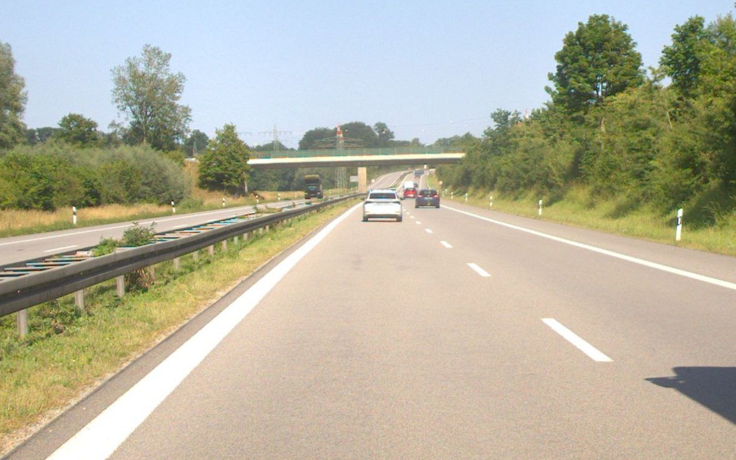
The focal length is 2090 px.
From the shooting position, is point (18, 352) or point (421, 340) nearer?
point (18, 352)

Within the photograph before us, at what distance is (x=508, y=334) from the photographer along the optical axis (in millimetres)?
21126

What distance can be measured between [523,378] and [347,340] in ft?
12.3

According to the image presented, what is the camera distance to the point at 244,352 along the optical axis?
18.7 metres

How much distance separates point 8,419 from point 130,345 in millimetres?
6199

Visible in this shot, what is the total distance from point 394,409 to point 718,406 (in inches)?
89.3

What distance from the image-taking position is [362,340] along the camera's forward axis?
20.0 meters

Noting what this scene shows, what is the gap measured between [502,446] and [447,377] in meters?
4.37

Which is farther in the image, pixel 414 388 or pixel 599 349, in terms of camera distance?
pixel 599 349

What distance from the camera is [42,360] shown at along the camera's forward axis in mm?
17174

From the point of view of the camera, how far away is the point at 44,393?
14589mm

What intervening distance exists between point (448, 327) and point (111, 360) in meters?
5.87

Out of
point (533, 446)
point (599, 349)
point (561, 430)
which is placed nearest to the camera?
point (533, 446)

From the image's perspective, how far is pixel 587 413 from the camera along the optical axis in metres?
14.0

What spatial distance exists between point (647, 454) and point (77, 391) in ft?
15.6

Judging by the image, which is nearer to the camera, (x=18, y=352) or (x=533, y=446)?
(x=533, y=446)

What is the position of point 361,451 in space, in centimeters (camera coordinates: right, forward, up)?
(-4, 1196, -126)

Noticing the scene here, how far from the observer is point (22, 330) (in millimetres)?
20286

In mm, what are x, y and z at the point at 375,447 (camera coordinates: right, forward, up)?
(47, 12119, -1252)

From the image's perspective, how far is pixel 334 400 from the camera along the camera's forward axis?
48.7 ft

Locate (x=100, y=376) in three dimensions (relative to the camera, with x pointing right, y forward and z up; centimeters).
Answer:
(-210, 1645, -114)

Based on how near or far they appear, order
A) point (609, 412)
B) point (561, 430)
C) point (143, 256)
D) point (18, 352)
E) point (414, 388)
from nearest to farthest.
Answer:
point (561, 430)
point (609, 412)
point (414, 388)
point (18, 352)
point (143, 256)

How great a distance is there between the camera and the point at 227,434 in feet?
42.0
